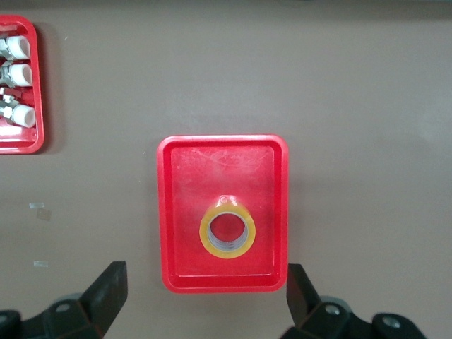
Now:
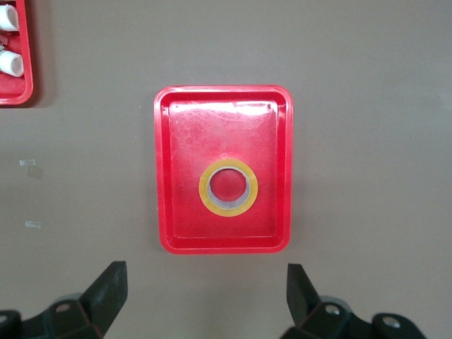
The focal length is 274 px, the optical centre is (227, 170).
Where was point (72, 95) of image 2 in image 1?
[80, 143]
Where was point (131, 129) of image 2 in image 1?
[135, 174]
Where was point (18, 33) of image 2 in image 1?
[31, 88]
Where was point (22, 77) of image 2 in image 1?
[34, 127]
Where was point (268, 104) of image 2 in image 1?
[265, 150]
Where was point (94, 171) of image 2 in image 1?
[99, 214]
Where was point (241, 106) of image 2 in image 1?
[240, 153]
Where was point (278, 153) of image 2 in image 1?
[275, 196]
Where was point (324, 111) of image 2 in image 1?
[318, 156]
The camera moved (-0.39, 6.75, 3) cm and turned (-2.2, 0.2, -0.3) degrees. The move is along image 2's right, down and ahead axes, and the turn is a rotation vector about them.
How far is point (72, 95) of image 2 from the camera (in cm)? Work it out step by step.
Same point in image 1: (80, 143)
Lens distortion: small
With the camera's turn undone = (80, 143) rotated by (2.2, -0.2, 0.3) degrees = (78, 131)
Parallax in y = 131 − 95 = 36 px
Pixels from centre = 131 − 170 = -39 px
Depth = (focal length × move down − pixels from centre × move ahead) / parallax = (274 × 6.75 − (-39) × 3) / 36 = (1849.5 − (-117)) / 36 = 1966.5 / 36 = 54.6 cm
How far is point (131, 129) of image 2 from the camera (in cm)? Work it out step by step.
Same point in image 1: (135, 174)
Lens distortion: small
With the camera's turn undone = (135, 174) rotated by (2.2, -0.2, 0.3) degrees = (134, 163)
Parallax in y = 163 − 129 = 34 px
Pixels from centre = 163 − 170 = -7 px
Depth = (focal length × move down − pixels from centre × move ahead) / parallax = (274 × 6.75 − (-7) × 3) / 34 = (1849.5 − (-21)) / 34 = 1870.5 / 34 = 55.0 cm
